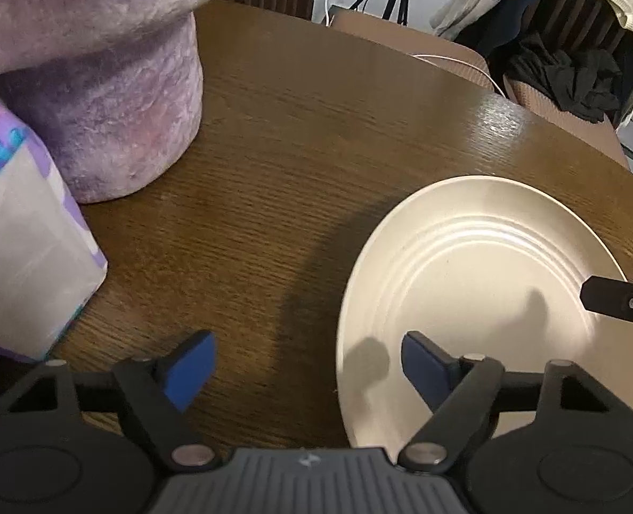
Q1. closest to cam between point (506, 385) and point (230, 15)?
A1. Point (506, 385).

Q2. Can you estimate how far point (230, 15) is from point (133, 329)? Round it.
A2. 25 centimetres.

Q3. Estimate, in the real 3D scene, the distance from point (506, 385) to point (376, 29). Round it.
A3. 89 centimetres.

